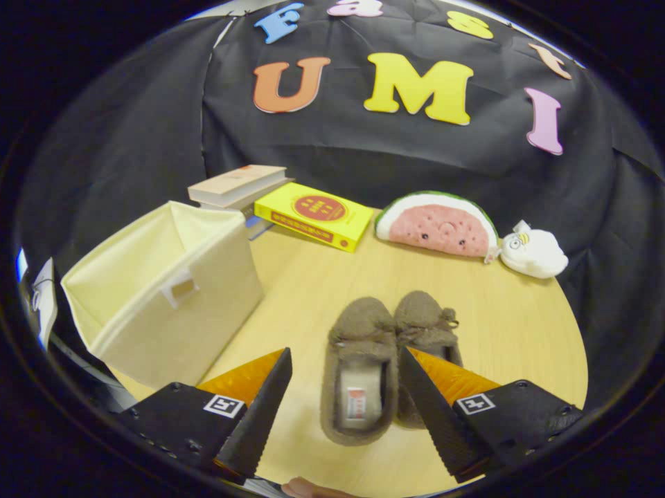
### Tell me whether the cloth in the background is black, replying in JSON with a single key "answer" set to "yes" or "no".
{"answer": "yes"}

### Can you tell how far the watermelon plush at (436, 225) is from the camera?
43.8cm

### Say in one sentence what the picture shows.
A fisheye view shows a gripper reaching toward a pair of brown shoes on a wooden table, with a cream bin and other items around them.

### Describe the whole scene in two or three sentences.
A pair of brown moccasin-style shoes sits on a light wooden table between two black and orange gripper fingers. Around them are an open cream fabric bin, some stacked books, a yellow box, a watermelon-slice plush and a small white soft item. Behind the table hangs a black cloth decorated with colorful letters.

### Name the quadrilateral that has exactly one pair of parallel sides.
A trapezoid (trapezium in British English)

